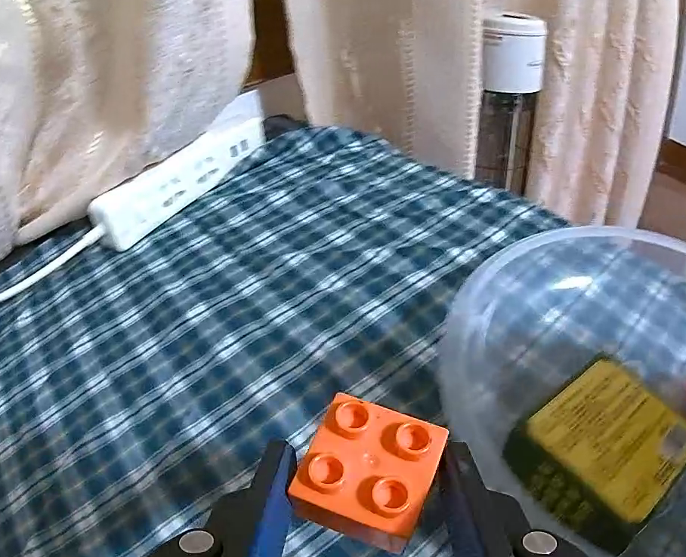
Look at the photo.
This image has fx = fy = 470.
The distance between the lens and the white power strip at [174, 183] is 38.0 centimetres.
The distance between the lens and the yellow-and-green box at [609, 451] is 14.2 centimetres.
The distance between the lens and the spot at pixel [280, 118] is 55.0 centimetres.
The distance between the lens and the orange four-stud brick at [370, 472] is 10.3 centimetres.
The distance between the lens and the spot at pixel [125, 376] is 24.7 centimetres.
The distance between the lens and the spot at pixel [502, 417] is 20.2 centimetres.
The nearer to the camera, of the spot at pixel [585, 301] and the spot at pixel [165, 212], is the spot at pixel [585, 301].
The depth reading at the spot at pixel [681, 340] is 22.3 centimetres.
